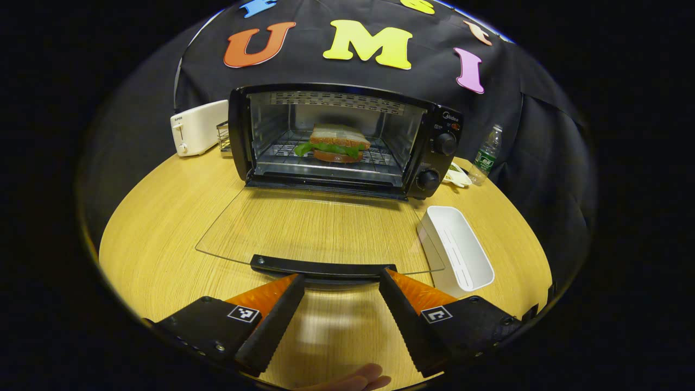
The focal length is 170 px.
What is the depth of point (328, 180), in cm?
26.9
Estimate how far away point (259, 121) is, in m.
0.235
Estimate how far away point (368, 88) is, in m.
0.173
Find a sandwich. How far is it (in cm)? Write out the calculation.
Position in the image: (339, 143)
Opposite edges: (308, 140), (369, 146)
Apparent size = √((369 - 308)² + (146 - 140)²) = 61 px
Real size ≈ 10.1 cm
Distance = focal length · real size / apparent size = 170 · 10.1 / 61 = 28.1 cm
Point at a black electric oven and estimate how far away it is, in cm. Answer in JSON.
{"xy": [409, 126], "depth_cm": 23.7}
